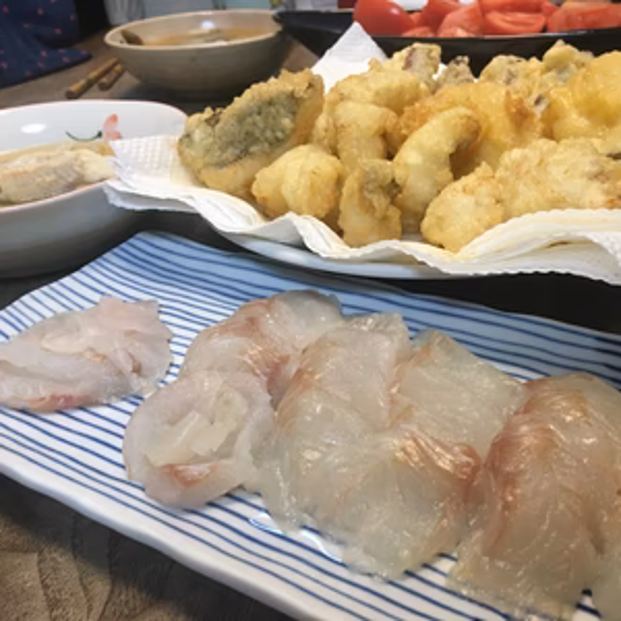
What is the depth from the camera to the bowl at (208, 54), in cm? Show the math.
Edge pixels: (112, 52), (290, 43)
Actual size parallel to the image plane ≈ 13.7 cm
Size in pixels = √((290 - 112)² + (52 - 43)²) = 178 px
Focal length ≈ 690 px
Distance from the camera = focal length × actual size / size in pixels = 690 × 13.7 / 178 = 53.1 cm
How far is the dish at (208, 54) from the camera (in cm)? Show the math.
Edge pixels: (119, 62), (290, 44)
Actual size parallel to the image plane ≈ 13.2 cm
Size in pixels = √((290 - 119)² + (62 - 44)²) = 172 px
Distance from the camera = focal length × actual size / size in pixels = 690 × 13.2 / 172 = 53.0 cm
